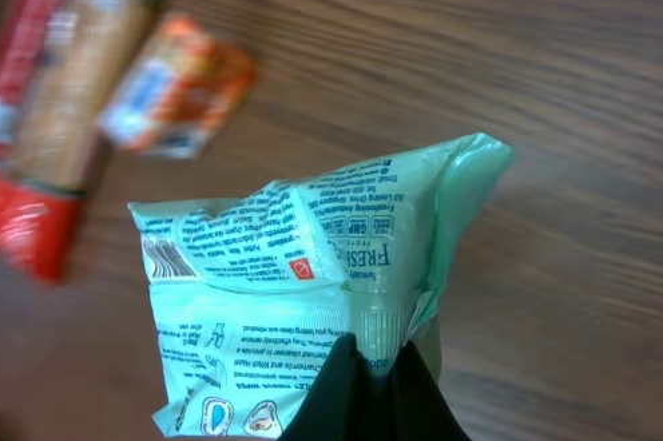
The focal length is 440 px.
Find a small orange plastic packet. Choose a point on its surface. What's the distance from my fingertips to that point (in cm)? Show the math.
Where the fingertips would meet: pixel (381, 361), depth ~ 9.5 cm
Small orange plastic packet: pixel (186, 86), depth ~ 22.3 cm
Ahead = object depth - fingertip depth = 22.3 - 9.5 = 12.8 cm
Right of the fingertips ~ -10.1 cm
Down from the fingertips ~ -9.5 cm
Straight-line distance = sqrt(ahead**2 + right**2 + down**2) = sqrt(12.8**2 + (-10.1)**2 + (-9.5)**2) = 18.9 cm
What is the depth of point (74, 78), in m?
0.266
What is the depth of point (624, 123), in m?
0.204
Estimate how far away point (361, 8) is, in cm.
24.3
